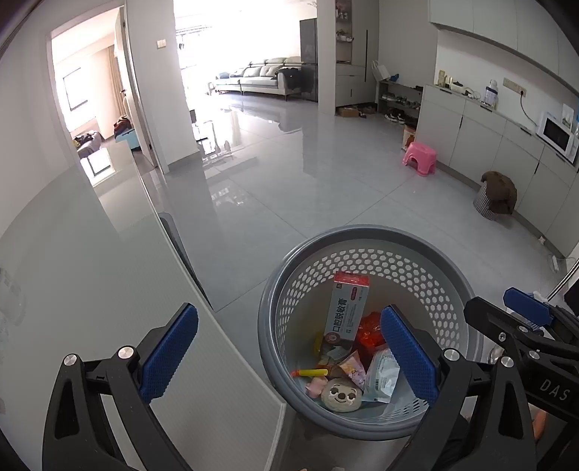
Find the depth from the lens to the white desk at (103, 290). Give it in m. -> approx. 0.21 m
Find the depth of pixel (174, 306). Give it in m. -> approx. 0.20 m
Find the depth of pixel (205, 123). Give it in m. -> approx. 3.22 m
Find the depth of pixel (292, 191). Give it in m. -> approx. 1.67 m
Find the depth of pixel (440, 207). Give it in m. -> approx. 1.49 m
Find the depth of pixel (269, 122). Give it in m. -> approx. 2.92 m
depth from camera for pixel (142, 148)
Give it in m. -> approx. 2.44 m
